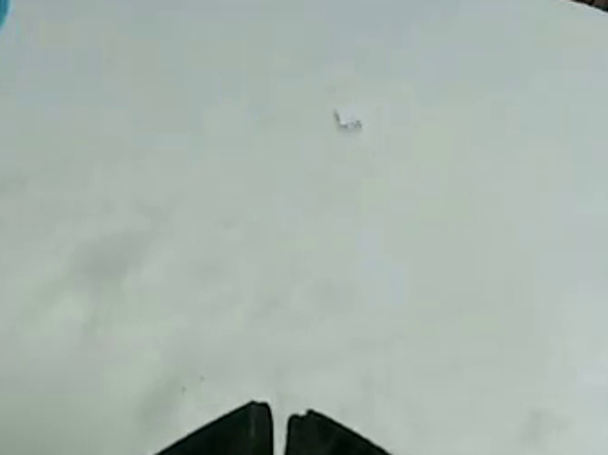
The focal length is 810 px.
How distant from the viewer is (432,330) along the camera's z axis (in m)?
0.296

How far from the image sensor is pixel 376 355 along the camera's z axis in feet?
0.935

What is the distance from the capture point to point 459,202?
0.340m

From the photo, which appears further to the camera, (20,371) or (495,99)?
(495,99)

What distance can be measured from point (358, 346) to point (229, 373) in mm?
48

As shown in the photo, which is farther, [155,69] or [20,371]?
[155,69]

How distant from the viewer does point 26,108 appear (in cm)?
33.6

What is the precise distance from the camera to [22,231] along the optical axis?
298 millimetres

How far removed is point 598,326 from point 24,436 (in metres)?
0.210

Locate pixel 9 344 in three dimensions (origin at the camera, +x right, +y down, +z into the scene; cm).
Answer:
(-9.7, 3.9, 26.8)

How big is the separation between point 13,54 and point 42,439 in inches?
7.04

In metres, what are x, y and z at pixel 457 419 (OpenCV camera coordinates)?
(0.053, 0.066, 0.273)

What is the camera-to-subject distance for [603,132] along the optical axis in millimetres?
381

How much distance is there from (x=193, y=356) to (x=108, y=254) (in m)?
0.053

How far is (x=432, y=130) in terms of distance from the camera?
14.39 inches

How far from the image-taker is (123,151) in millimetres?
330

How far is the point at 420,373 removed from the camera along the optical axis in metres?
0.283

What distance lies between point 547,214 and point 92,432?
20.4 centimetres

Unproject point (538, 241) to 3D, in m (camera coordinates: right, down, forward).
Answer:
(0.096, 0.006, 0.332)
